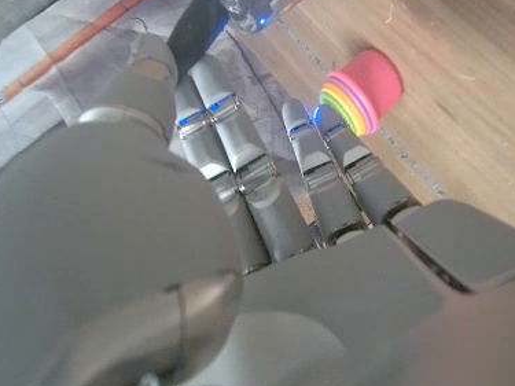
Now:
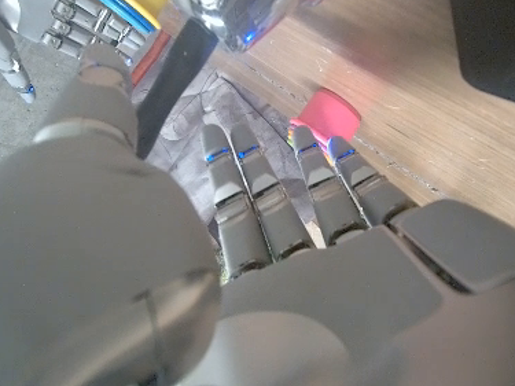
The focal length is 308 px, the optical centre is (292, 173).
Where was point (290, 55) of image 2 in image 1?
out of view
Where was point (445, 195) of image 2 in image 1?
[449, 196]
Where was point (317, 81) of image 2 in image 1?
[370, 39]
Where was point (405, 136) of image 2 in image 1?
[452, 119]
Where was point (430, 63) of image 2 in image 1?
out of view
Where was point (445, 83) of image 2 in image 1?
out of view
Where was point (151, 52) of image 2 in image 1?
out of view
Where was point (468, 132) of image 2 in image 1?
out of view
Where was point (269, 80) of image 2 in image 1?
[295, 38]
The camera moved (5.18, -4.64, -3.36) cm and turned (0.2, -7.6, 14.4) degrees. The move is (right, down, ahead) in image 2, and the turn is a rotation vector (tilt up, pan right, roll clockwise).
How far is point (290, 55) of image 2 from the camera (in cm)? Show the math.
Match in image 1: out of view, so can't triangulate
Depth by eye ≈ 28.5 cm
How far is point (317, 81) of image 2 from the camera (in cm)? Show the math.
Match in image 1: (370, 39)
Lens distortion: small, but non-square pixels can throw off triangulation
Depth by eye ≈ 29.9 cm
